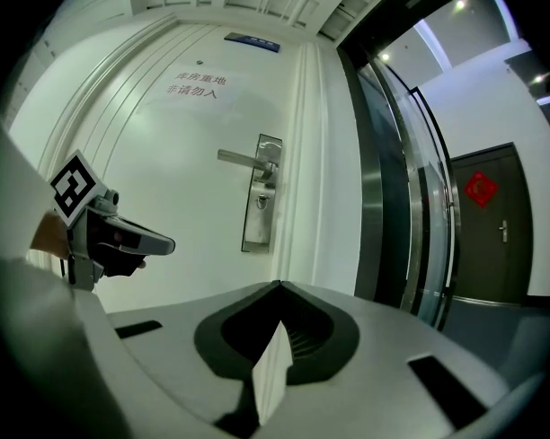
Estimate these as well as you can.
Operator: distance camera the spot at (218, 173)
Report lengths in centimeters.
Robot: 32.7 centimeters
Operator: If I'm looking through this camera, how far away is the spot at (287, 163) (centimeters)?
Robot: 37.0 centimeters
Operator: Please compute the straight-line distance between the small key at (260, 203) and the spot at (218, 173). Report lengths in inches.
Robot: 5.2 inches
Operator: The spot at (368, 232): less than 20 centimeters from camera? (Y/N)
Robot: N
